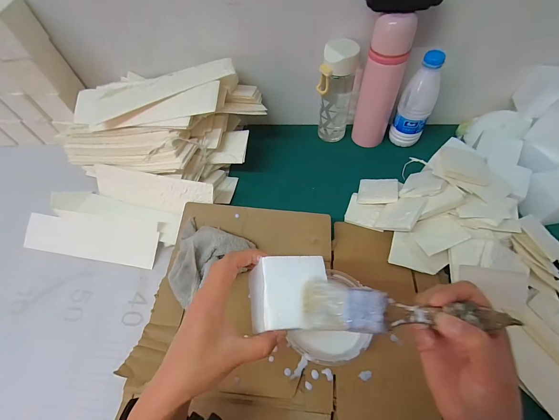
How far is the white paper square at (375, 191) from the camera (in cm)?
50.8
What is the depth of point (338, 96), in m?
0.528
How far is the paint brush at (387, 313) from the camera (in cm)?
24.1
